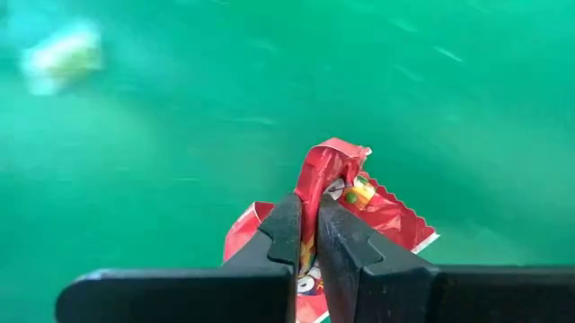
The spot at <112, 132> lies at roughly 23 cm from the camera.
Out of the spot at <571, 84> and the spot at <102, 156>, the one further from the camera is the spot at <102, 156>.
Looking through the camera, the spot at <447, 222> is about 16 cm away.
